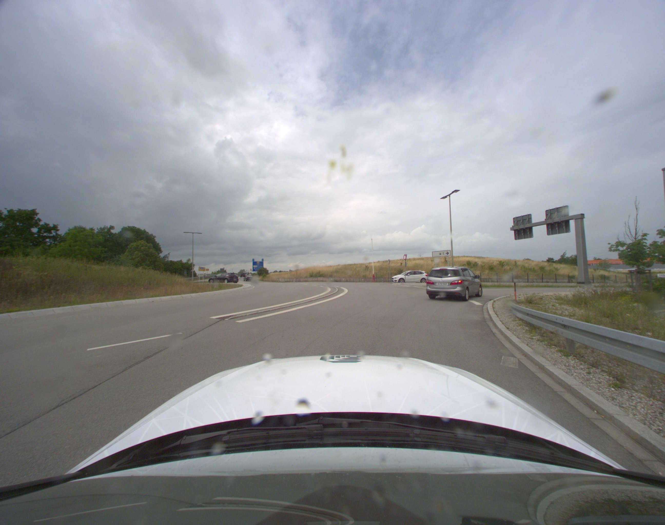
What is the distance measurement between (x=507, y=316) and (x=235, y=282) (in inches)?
1180

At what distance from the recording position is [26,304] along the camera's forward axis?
11.6 m

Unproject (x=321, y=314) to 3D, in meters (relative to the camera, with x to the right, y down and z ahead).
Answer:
(-0.54, 1.79, 8.43)

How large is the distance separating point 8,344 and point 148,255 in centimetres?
5248

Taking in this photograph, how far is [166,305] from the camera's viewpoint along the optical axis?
36.4 ft

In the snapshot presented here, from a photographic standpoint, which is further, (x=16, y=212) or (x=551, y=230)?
(x=16, y=212)

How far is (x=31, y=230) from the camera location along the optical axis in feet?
150

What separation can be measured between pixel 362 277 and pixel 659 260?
29456 millimetres

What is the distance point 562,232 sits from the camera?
28.0 metres

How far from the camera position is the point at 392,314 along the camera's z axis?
8.08 metres

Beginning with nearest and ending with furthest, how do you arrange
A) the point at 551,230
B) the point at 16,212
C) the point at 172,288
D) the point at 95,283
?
the point at 95,283 → the point at 172,288 → the point at 551,230 → the point at 16,212

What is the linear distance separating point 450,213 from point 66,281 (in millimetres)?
27064

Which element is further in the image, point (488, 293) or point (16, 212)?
point (16, 212)

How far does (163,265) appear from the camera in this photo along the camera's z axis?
6058 cm

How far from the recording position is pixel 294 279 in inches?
1770

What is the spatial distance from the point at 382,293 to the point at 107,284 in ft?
58.1

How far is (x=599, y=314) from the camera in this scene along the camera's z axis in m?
7.73

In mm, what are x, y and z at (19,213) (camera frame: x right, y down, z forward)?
(-57513, -8549, 45101)

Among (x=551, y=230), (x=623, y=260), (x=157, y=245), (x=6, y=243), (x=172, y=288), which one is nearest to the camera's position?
(x=623, y=260)

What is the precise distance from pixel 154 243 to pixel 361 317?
238ft

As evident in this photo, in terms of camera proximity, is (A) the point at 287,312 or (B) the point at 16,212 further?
(B) the point at 16,212

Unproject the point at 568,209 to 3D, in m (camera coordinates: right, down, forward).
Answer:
(25.46, -5.66, 27.43)

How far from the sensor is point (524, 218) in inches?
1262
